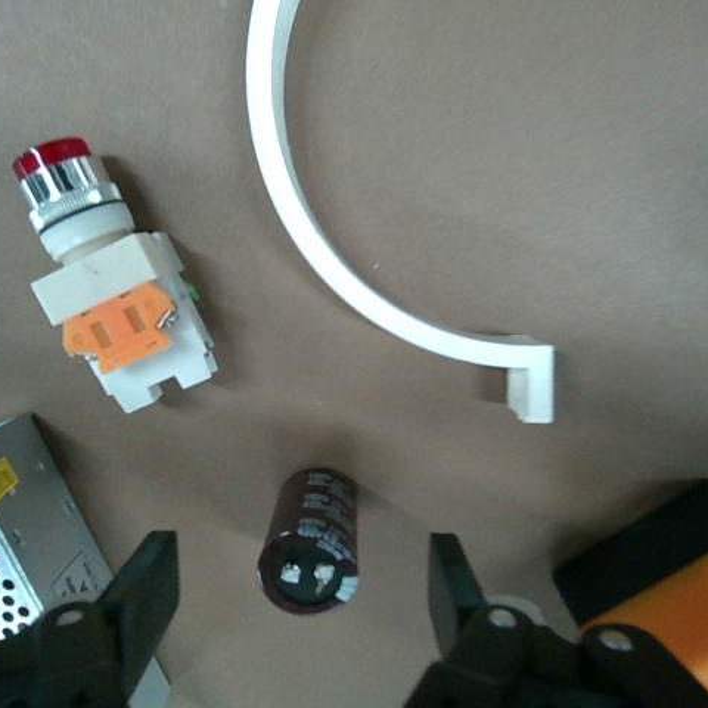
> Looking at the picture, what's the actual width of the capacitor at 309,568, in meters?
0.027 meters
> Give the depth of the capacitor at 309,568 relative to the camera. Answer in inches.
6.4 inches
